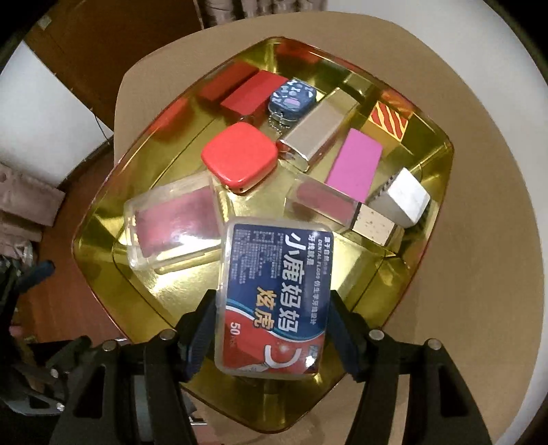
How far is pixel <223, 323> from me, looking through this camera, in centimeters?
10.4
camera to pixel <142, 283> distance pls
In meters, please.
0.173
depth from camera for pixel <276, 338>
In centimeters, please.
10.4
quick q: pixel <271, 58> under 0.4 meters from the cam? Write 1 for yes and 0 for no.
1
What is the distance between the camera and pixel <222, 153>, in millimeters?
163
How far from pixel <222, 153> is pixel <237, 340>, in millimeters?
141
